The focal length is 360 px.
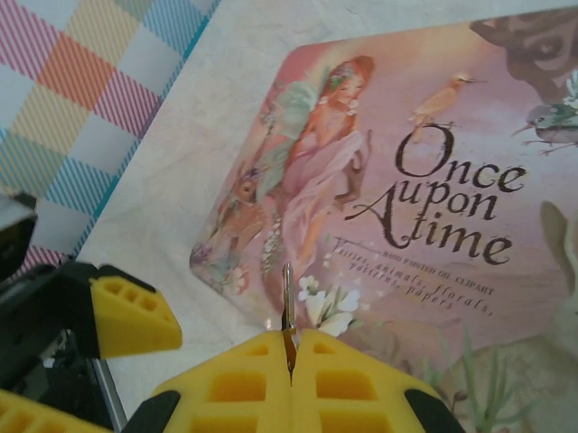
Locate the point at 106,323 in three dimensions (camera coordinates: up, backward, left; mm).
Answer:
(-66, -221, 112)

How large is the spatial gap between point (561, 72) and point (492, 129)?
0.030 metres

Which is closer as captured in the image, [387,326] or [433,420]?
[433,420]

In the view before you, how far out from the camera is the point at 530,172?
0.130 meters

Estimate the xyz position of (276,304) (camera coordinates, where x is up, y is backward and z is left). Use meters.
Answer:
(-0.045, -0.186, 0.004)

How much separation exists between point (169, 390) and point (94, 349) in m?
0.204

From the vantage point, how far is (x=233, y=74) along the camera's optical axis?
0.483m

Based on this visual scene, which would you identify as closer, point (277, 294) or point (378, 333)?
point (378, 333)

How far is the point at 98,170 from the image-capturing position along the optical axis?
651 millimetres

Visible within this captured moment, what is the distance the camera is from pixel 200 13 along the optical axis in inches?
25.98

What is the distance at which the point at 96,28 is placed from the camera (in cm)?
57.0

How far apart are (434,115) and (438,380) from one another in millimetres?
113

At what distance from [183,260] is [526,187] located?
348 millimetres

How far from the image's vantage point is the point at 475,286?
0.423 ft

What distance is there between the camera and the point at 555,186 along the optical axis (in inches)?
4.84

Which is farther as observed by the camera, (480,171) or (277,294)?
(277,294)

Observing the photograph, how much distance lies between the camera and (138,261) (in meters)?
0.471

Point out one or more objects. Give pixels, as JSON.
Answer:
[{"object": "key", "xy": [287, 292]}]
